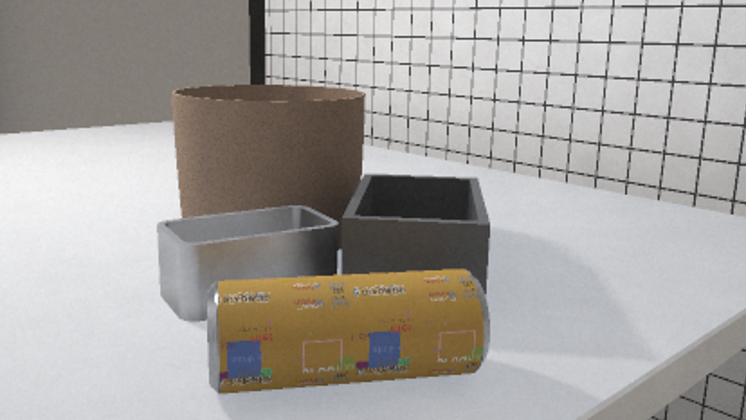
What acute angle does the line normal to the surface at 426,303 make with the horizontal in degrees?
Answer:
45
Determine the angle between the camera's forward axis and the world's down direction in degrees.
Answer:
76
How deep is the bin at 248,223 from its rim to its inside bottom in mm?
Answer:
43
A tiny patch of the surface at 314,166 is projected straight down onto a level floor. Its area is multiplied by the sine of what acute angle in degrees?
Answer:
2
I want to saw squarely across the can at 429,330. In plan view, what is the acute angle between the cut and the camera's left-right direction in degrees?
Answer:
77
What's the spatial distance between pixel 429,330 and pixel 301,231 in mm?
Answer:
139
